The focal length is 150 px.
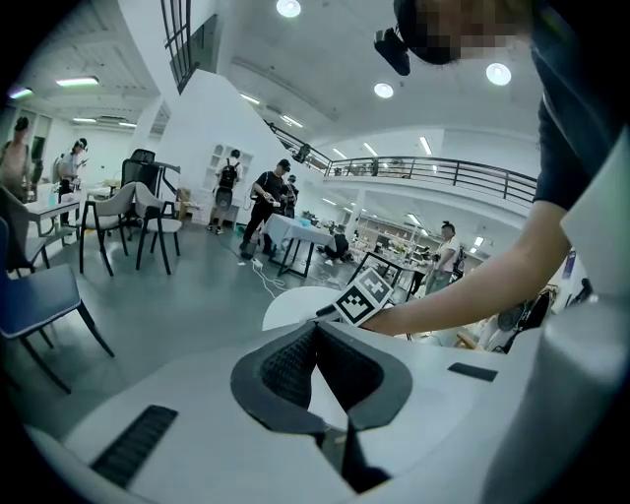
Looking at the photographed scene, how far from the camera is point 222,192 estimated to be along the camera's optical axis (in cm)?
273.7

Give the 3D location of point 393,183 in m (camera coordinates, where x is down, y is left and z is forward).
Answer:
(-2.335, -2.640, 4.548)

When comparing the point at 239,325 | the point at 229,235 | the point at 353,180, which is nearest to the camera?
the point at 239,325

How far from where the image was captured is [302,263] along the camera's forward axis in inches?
124.22

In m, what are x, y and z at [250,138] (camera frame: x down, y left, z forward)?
(-3.245, 1.882, 3.474)

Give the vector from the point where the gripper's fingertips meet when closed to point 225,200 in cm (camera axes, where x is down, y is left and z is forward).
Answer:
(-115.0, 194.3, 271.6)

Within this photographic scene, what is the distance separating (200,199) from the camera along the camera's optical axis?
3119 millimetres

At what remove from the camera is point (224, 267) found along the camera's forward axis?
72.82 inches

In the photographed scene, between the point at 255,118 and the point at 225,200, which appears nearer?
the point at 225,200

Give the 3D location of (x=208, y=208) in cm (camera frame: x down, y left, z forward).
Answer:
(-107.7, 268.7, 316.9)

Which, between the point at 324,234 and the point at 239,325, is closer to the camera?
the point at 239,325

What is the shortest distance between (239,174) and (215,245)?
5.718 feet

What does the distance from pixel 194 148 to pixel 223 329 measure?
438.0 cm

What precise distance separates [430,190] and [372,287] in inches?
205.97

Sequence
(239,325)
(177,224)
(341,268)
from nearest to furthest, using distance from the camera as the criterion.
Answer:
(239,325), (177,224), (341,268)

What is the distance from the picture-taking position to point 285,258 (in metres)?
2.20

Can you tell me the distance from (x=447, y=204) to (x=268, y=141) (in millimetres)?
5612

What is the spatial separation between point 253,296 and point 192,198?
3.54 m

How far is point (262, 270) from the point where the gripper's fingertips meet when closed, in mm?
2285

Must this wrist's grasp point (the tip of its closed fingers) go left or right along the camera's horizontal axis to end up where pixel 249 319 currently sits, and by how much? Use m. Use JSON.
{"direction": "left", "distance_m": 0.596}

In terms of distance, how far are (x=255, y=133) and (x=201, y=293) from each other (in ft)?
14.88

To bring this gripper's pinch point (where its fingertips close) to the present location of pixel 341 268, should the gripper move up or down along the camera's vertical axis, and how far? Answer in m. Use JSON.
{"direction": "down", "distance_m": 0.400}

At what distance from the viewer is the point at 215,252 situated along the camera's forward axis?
214.1cm

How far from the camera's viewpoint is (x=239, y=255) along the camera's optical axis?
2414 millimetres

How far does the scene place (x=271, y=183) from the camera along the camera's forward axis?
243.9cm

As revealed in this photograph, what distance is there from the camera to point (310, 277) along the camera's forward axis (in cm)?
265.1

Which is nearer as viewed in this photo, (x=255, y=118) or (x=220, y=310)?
(x=220, y=310)
